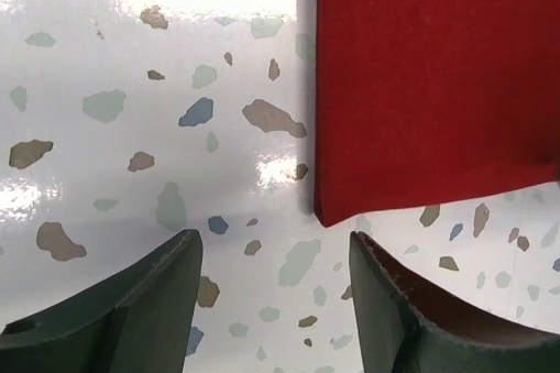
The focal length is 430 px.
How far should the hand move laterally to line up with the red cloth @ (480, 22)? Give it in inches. right 3.9
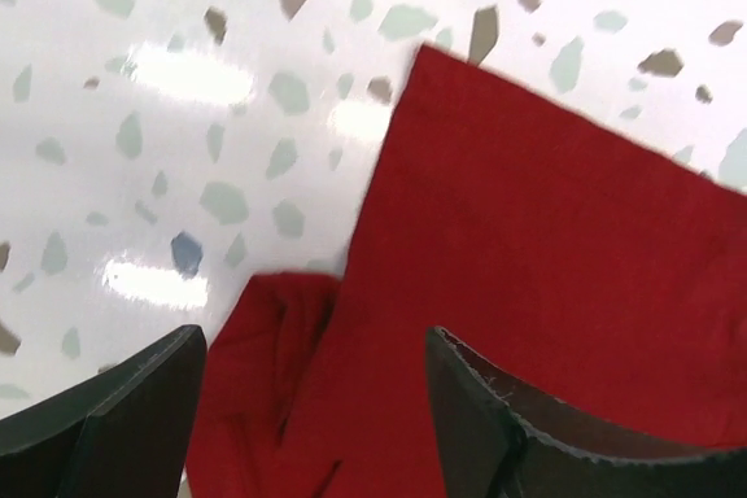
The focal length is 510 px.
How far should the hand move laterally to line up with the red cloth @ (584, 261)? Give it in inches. right 4.6
